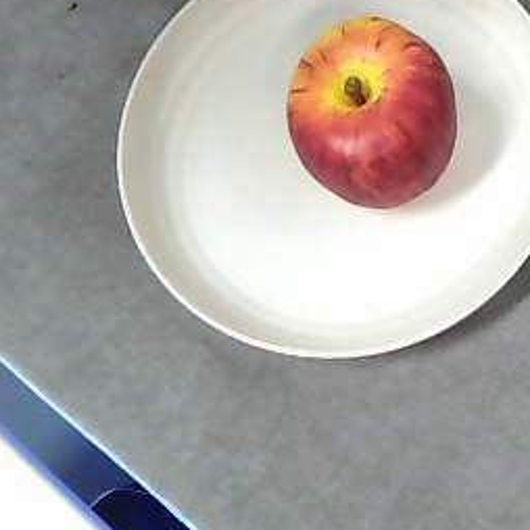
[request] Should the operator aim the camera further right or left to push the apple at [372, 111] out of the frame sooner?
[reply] Left.
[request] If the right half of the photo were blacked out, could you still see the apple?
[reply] No.
